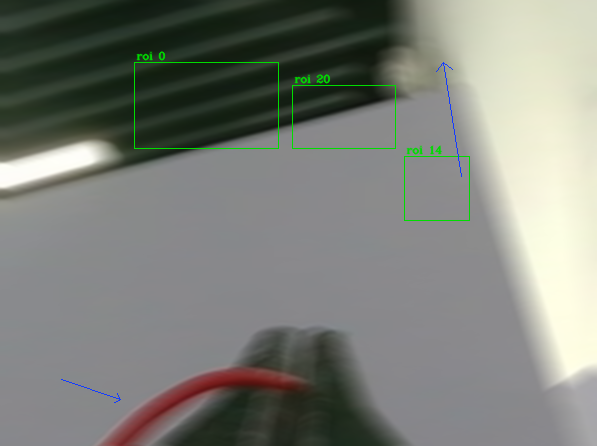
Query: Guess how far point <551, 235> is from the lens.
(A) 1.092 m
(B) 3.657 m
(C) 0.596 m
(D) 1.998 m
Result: (A)
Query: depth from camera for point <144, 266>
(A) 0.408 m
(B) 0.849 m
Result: (B)
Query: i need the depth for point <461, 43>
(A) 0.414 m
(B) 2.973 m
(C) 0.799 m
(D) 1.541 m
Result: (D)
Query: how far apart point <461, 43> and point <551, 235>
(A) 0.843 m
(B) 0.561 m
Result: (B)
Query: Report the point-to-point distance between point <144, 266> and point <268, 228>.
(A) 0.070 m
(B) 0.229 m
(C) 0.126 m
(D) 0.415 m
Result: (C)
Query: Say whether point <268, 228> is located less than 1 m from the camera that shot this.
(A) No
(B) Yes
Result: (B)
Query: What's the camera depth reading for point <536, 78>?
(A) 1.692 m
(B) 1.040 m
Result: (B)
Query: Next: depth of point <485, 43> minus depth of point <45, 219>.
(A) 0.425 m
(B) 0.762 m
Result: (A)
